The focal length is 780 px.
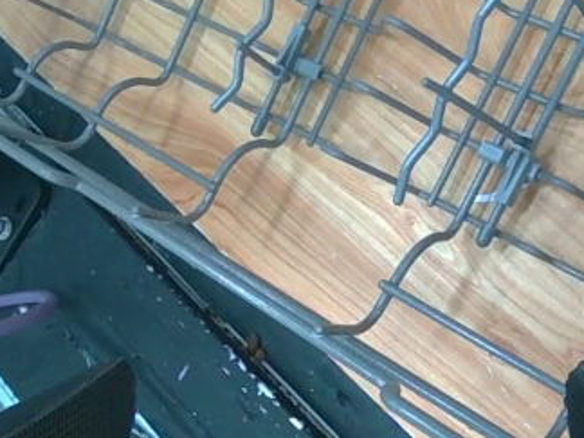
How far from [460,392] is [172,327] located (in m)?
0.161

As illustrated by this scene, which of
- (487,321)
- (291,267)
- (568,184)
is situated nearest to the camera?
(568,184)

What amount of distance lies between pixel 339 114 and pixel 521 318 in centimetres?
13.1

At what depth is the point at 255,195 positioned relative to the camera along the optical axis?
39.7 centimetres

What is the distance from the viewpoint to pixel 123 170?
1.463ft

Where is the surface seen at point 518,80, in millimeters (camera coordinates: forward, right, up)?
(333, 99, 60)

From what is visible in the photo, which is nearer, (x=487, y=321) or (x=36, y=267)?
(x=487, y=321)

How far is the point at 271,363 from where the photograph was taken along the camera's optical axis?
0.384 meters

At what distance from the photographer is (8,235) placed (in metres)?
0.473

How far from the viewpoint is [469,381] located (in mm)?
326

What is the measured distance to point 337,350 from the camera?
0.267 meters

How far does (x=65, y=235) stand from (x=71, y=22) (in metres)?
0.126

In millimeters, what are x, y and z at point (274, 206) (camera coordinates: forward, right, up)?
(390, -7, 6)

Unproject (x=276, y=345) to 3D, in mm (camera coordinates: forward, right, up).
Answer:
(383, -6, -63)

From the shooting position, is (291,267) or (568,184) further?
(291,267)

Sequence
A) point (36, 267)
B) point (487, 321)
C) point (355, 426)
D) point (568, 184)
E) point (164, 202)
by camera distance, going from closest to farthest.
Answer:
point (568, 184) < point (487, 321) < point (355, 426) < point (164, 202) < point (36, 267)

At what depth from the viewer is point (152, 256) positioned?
1.420ft

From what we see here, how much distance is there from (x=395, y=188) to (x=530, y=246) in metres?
0.071

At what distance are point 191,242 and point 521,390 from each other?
14.9 cm

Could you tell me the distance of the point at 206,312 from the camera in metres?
0.409

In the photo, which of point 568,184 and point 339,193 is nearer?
point 568,184

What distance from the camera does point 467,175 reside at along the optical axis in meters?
0.339

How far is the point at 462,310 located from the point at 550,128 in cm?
8.6
